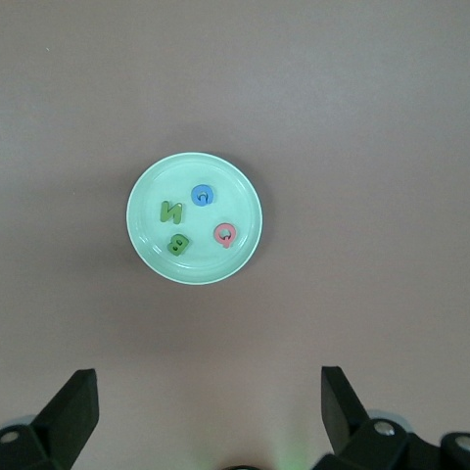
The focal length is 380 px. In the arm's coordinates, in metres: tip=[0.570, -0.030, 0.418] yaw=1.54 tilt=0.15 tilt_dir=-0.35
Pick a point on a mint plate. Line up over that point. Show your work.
Mint plate: at (234, 194)
Spot straight below the gripper: (237, 204)
Error right in the image ~ -0.004 m
Error up in the image ~ 0.015 m
Image right, in the arm's axes = (cos(yaw), sin(yaw)) = (cos(1.54), sin(1.54)) = (0.031, 1.000)
Image up, in the arm's axes = (-sin(yaw), cos(yaw)) = (-1.000, 0.031)
Move = error right * image right + error up * image up = -0.004 * (0.031, 1.000) + 0.015 * (-1.000, 0.031) = (-0.015, -0.004) m
Target = tip + move = (0.570, -0.030) + (-0.015, -0.004) = (0.555, -0.034) m
Length of the move = sqrt((-0.015)**2 + (-0.004)**2) = 0.016 m
Lined up already (within 0.02 m)? 0.016 < 0.02, so yes
